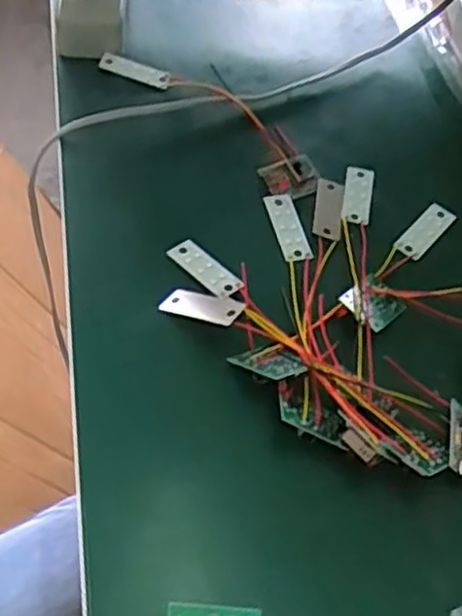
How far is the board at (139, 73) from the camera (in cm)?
46.6
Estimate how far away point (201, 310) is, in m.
0.360
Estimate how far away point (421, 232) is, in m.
0.412
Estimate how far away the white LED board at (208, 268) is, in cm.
38.4
